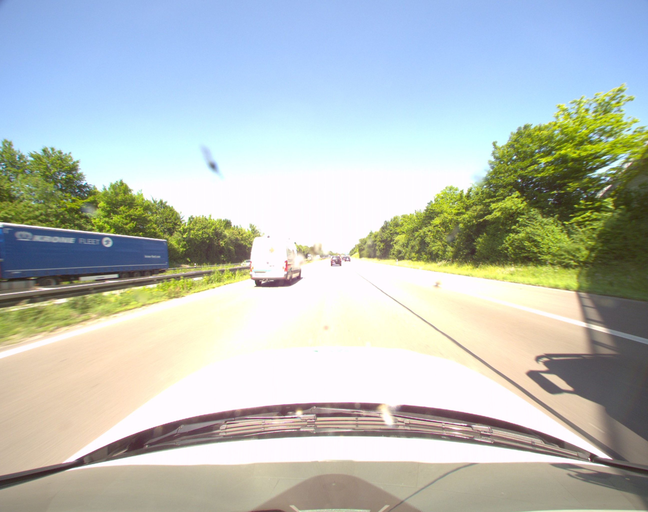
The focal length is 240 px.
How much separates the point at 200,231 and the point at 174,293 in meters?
49.1

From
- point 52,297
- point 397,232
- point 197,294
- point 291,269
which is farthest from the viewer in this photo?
point 397,232

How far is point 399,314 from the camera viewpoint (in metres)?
6.24

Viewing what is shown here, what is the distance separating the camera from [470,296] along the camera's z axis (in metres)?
8.99

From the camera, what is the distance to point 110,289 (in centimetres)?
798

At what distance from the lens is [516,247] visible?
1801 centimetres

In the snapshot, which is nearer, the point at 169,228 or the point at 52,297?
the point at 52,297

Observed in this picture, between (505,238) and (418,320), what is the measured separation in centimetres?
1795

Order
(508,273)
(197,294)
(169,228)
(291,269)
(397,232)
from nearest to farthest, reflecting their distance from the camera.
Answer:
(197,294), (291,269), (508,273), (169,228), (397,232)

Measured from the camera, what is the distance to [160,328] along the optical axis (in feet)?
17.0

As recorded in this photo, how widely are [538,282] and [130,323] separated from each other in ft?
54.4

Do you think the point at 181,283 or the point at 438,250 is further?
the point at 438,250

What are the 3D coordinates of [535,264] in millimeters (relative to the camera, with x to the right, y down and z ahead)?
(14237, 687, 16646)

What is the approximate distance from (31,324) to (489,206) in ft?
86.2

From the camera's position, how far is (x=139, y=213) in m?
35.0

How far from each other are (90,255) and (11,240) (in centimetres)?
457

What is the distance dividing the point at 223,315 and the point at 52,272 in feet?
59.6

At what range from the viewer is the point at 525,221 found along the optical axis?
17.8 meters

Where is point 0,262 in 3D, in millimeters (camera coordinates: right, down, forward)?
(-18371, 449, 13559)

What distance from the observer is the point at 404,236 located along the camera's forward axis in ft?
172

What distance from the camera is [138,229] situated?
37850 millimetres

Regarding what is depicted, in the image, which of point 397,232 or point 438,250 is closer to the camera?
point 438,250

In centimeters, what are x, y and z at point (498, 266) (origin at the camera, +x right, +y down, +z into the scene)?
(1360, 95, 1938)
